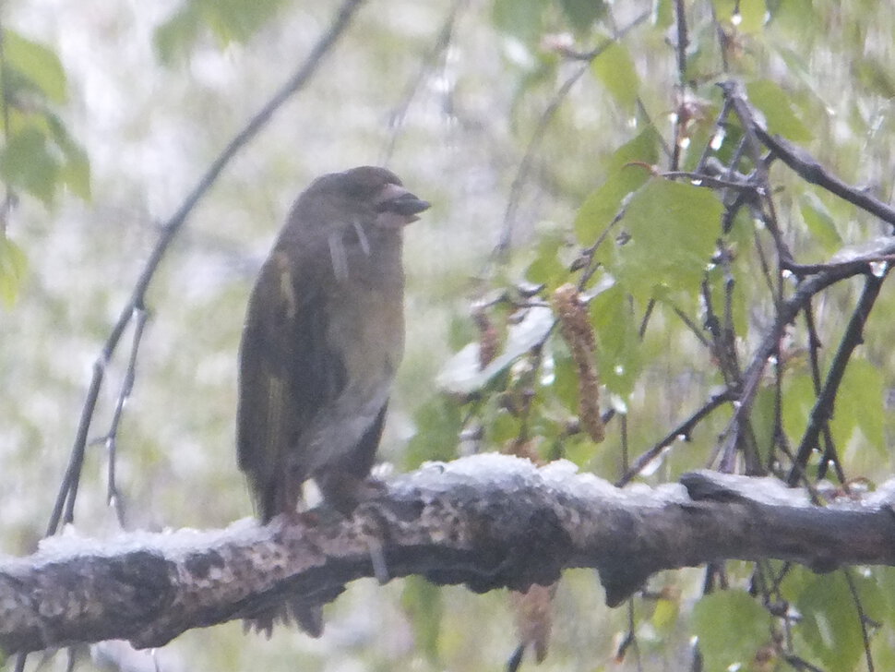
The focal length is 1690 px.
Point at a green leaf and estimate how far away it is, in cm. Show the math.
Location: (666, 241)
Edges: (635, 297), (697, 186)
Apparent span = √((697 − 635)² + (297 − 186)²) = 127 px
Physical span ≈ 3.3 cm
Depth = focal length × physical span / apparent span = 1690 × 3.3 / 127 = 43.9 cm
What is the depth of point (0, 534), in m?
0.681
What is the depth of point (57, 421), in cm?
70.7
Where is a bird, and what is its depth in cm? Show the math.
Location: (325, 347)
Edges: (269, 628), (362, 166)
Apparent span = √((362 − 269)² + (628 − 166)²) = 471 px
Physical span ≈ 15.5 cm
Depth = focal length × physical span / apparent span = 1690 × 15.5 / 471 = 55.6 cm
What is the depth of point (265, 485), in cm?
54.0
